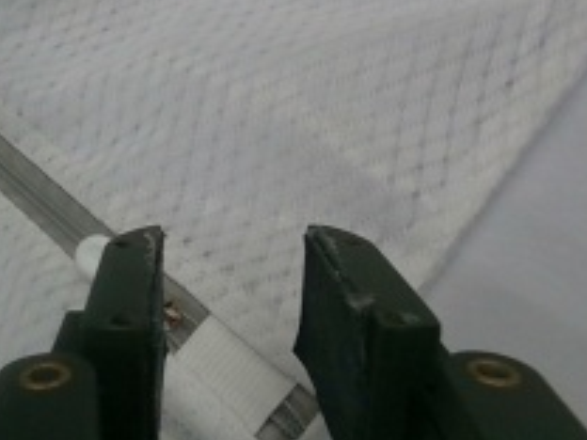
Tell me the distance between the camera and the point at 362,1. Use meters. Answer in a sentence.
From where the picture was taken, the point at 362,1 is about 0.187 m away.
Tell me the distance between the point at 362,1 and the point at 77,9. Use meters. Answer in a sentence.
The distance of the point at 362,1 from the point at 77,9 is about 0.091 m.
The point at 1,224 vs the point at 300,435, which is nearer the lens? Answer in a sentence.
In the depth comparison of the point at 1,224 and the point at 300,435, the closer one is the point at 300,435.
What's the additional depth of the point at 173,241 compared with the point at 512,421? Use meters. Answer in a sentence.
Compared with the point at 512,421, the point at 173,241 is farther from the lens by 0.085 m.
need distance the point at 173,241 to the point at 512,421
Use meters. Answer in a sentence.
Between the point at 173,241 and the point at 512,421, the distance is 0.101 m.
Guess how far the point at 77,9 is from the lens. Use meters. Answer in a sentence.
From the viewpoint of this photo, the point at 77,9 is 0.197 m away.
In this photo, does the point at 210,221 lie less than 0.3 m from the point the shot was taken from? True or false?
True.
